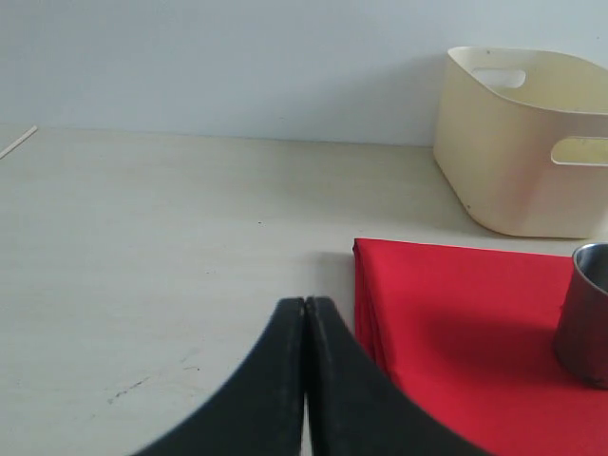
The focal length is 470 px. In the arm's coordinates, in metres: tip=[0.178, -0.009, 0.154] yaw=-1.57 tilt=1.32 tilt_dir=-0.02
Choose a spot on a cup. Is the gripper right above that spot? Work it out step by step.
Cup: pixel (584, 314)
Where the gripper would land: below the image
Error right in the image ≈ 0.187 m
Error up in the image ≈ 0.128 m
Image right, in the arm's axes = (cos(yaw), sin(yaw)) = (cos(-1.57), sin(-1.57)) = (0.001, -1.000)
Image up, in the arm's axes = (-sin(yaw), cos(yaw)) = (1.000, 0.001)
Move = error right · image right + error up · image up = 0.187 · (0.001, -1.000) + 0.128 · (1.000, 0.001) = (0.128, -0.187) m
Target = tip + move = (0.178, -0.009) + (0.128, -0.187) = (0.306, -0.196) m
Length of the move = √(0.128² + (-0.187)²) = 0.227 m
Lined up (within 0.02 m)? 0.227 ≥ 0.02, so no
